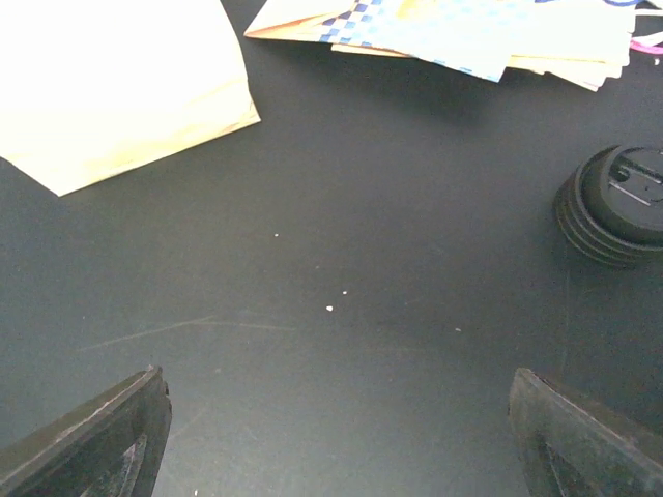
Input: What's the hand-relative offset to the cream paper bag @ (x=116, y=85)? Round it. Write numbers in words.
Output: Seven inches to the left, then two inches up, then ten inches forward
